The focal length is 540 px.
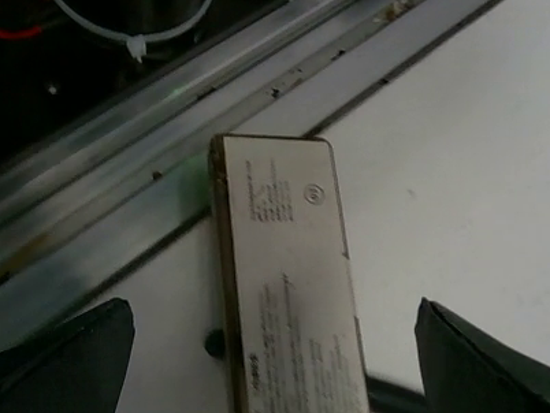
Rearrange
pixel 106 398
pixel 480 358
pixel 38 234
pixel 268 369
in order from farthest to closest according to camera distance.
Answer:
1. pixel 38 234
2. pixel 268 369
3. pixel 106 398
4. pixel 480 358

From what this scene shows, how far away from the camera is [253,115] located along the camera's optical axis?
241 millimetres

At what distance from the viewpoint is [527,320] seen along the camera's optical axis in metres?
0.255

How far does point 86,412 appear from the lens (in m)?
0.119

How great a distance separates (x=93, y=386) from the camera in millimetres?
123

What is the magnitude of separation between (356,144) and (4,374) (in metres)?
0.189

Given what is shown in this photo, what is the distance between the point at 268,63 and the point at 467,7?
124 millimetres

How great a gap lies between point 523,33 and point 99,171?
239 millimetres

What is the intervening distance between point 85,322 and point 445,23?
0.799ft

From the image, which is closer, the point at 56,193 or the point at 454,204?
the point at 56,193

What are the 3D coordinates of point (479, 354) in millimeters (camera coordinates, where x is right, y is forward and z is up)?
(40, 101, -29)

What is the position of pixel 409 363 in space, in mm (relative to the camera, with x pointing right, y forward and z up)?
(60, 231, -69)

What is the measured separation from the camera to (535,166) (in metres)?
0.281

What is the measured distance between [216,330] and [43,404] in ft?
0.374

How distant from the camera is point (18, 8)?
0.212 m

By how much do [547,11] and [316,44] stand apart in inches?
5.94

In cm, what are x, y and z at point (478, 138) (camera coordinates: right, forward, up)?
(10.4, 27.3, 3.4)

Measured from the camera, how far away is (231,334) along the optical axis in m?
0.188

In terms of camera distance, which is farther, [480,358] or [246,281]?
[246,281]

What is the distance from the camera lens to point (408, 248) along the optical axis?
245 millimetres

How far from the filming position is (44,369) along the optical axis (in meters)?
0.099

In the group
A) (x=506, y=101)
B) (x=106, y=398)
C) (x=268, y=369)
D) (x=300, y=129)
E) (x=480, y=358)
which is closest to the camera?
(x=480, y=358)

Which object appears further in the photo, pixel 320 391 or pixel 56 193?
pixel 56 193
